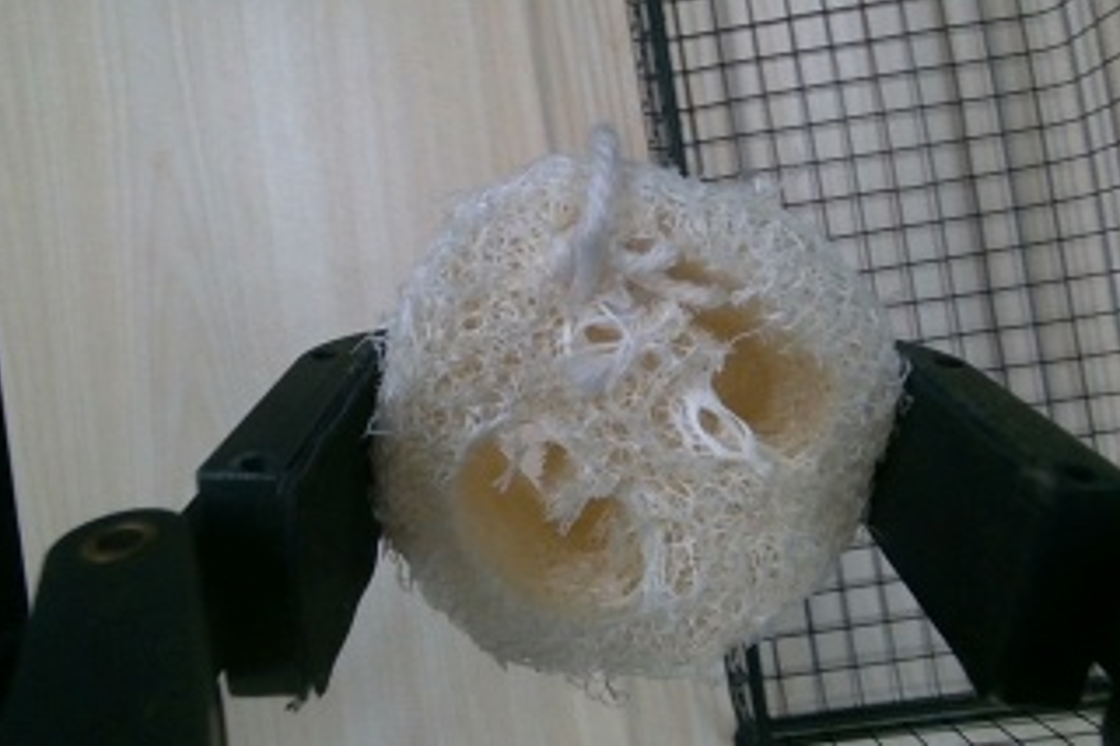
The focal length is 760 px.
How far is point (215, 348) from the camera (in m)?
0.272
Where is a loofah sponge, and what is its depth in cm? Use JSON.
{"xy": [638, 390], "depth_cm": 6.9}
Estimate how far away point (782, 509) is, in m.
0.072
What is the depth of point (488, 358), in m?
0.069
